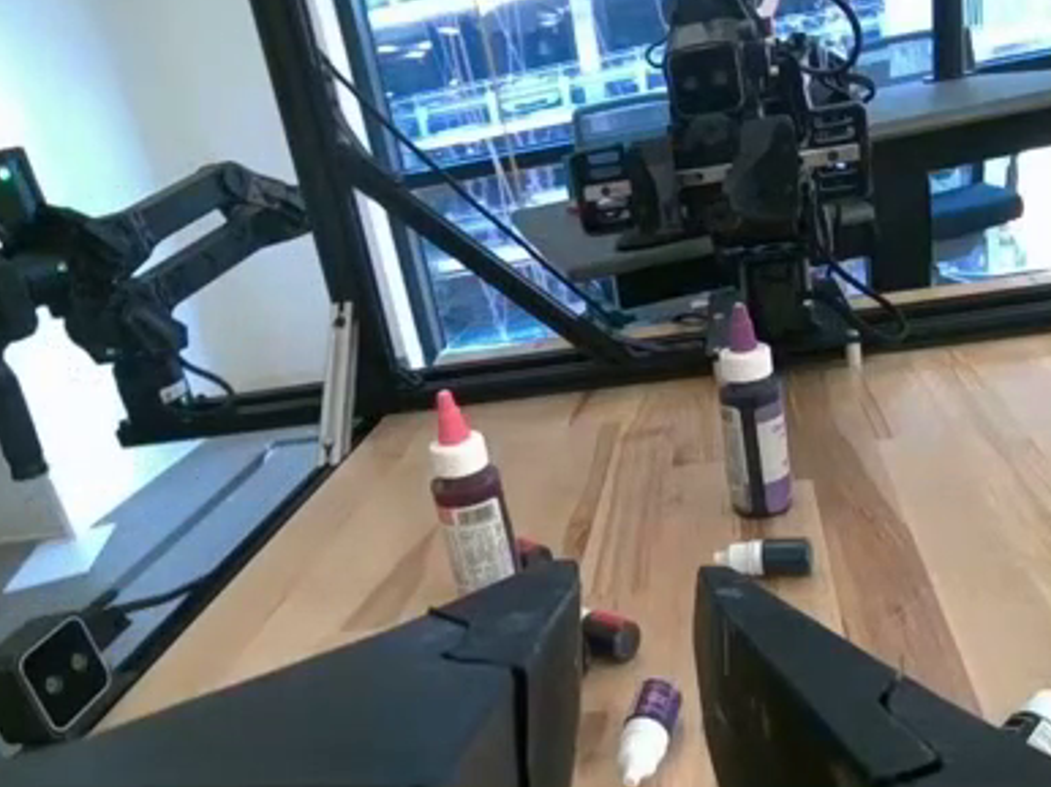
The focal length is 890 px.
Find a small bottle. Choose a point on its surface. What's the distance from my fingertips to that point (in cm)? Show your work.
Where the fingertips would meet: at (652, 603), depth ≈ 10.9 cm
Small bottle: at (466, 475), depth ≈ 42.2 cm
Forward = object depth - fingertip depth = 42.2 - 10.9 = 31.3 cm
Right of the fingertips ≈ -5.8 cm
Down from the fingertips ≈ -0.8 cm
Straight-line distance = sqrt(forward^2 + right^2 + down^2) = sqrt(31.3^2 + (-5.8)^2 + (-0.8)^2) = 31.8 cm
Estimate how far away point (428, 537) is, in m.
0.55
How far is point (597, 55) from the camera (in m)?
3.29
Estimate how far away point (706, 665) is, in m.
0.10
